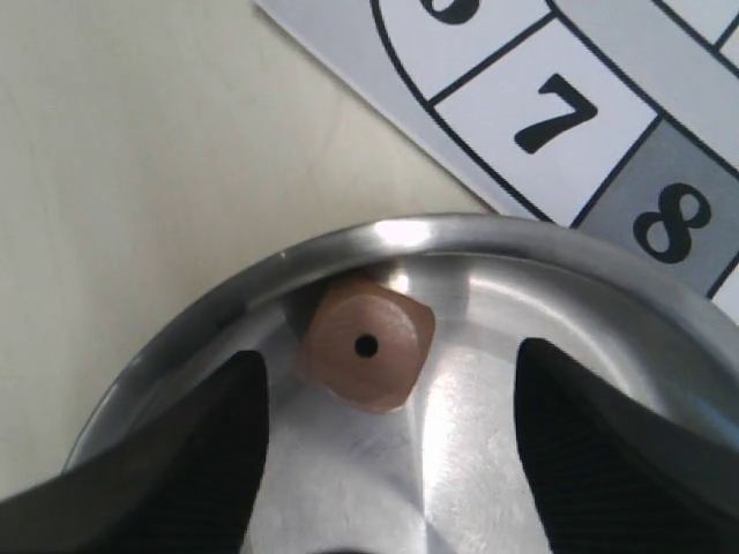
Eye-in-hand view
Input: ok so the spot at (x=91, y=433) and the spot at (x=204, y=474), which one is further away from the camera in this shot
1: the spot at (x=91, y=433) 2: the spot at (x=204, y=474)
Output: 1: the spot at (x=91, y=433)
